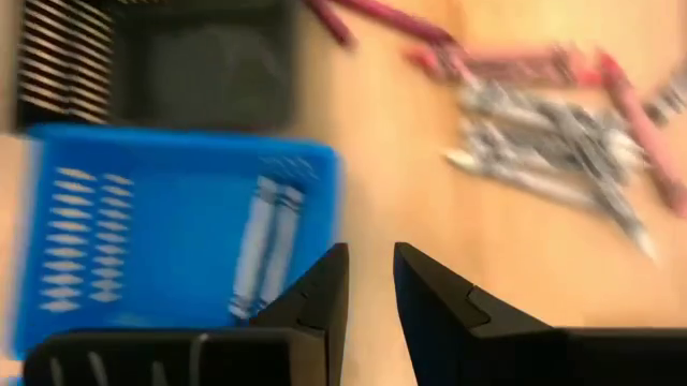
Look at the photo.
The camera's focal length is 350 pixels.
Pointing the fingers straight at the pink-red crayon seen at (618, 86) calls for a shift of 13.6 cm right and 4.5 cm up.
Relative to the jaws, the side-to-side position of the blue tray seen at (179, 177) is 11.1 cm left.
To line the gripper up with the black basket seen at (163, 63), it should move 12.6 cm left and 5.6 cm up.
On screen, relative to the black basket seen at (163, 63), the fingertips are lower.
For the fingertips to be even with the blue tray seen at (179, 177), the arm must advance 10.7 cm.
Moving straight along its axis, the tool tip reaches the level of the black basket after 14.2 cm.
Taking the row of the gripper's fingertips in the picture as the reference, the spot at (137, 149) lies above it.
